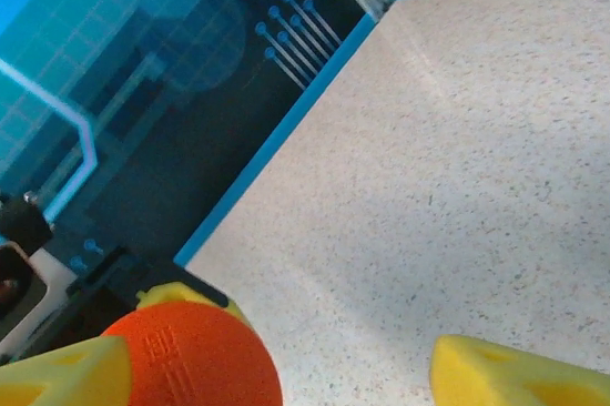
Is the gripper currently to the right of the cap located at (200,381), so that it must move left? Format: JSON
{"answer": true}
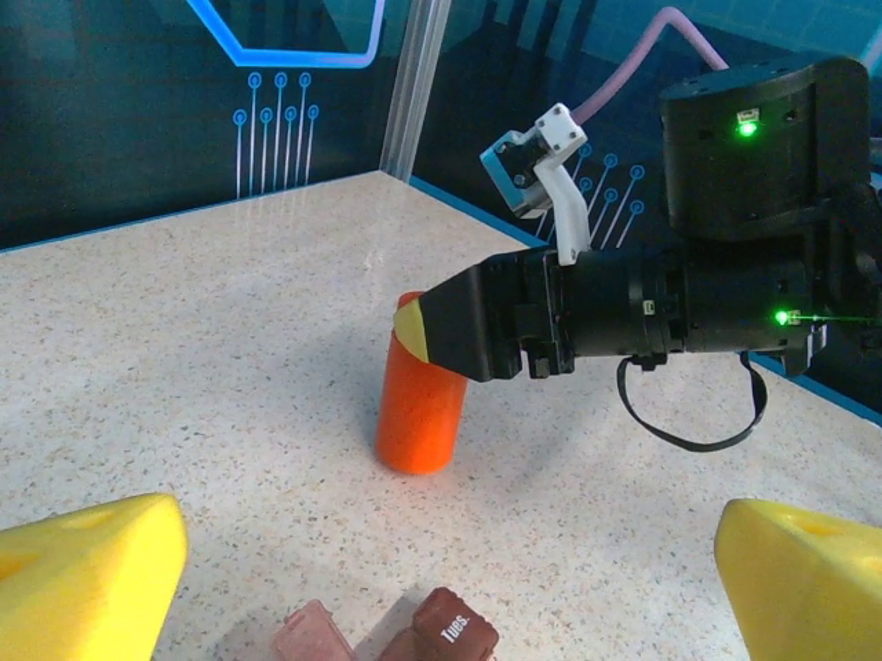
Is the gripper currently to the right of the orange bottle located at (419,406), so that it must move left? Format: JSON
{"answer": true}
